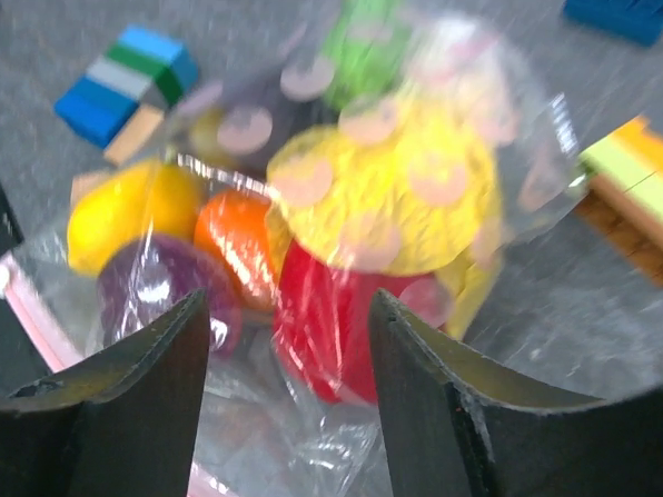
**Question:** Find: distance between gripper tips and the yellow lemon at 149,198.
**Answer:** 14.2 centimeters

